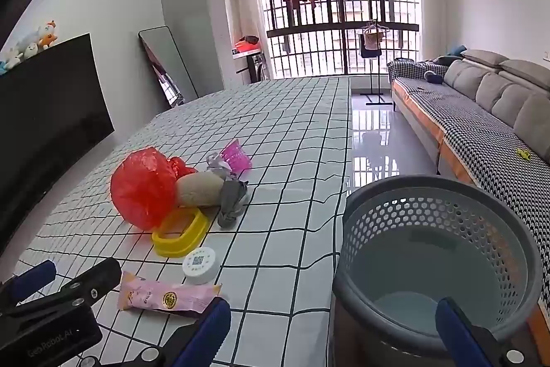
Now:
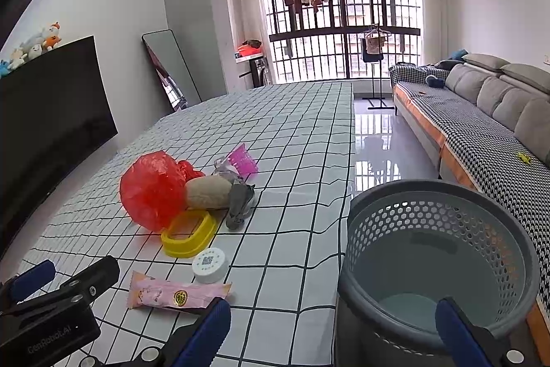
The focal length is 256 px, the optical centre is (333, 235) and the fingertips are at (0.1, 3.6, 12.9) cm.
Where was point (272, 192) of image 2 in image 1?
[265, 188]
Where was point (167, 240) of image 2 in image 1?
[158, 239]
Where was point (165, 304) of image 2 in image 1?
[155, 306]
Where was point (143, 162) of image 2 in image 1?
[133, 159]
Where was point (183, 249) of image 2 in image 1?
[174, 248]
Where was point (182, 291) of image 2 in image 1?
[171, 293]
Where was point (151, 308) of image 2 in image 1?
[141, 310]
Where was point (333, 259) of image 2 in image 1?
[328, 258]
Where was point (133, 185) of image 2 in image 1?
[124, 183]
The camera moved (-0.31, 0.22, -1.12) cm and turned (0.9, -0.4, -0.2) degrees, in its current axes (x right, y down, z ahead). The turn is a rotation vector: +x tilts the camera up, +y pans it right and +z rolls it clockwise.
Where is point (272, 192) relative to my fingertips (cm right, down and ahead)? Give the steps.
Match in image 1: (265, 188)
Lens distortion: small
Corrected for the turn = (265, 188) rotated by (-0.9, 0.4, 0.2) degrees = (267, 192)
Parallax in x = 267 - 272 = -5 px, too small to triangulate
Depth by eye ≈ 32.9 cm
Right of the camera ≈ -8.0 cm
Down from the camera ≈ -5.7 cm
Offset = (right, down, depth) - fingertips = (-8.0, -5.7, 32.9) - (0.1, 3.6, 12.9) = (-8.1, -9.3, 20.0) cm
Between the fingers? no
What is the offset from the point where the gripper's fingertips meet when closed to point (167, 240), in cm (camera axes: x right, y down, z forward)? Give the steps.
Match in image 1: (158, 239)
Lens distortion: too large to triangulate
Depth by eye ≈ 25.4 cm
Right of the camera ≈ -19.3 cm
Down from the camera ≈ 0.5 cm
Offset = (right, down, depth) - fingertips = (-19.3, 0.5, 25.4) - (0.1, 3.6, 12.9) = (-19.4, -3.1, 12.5) cm
Between the fingers? no
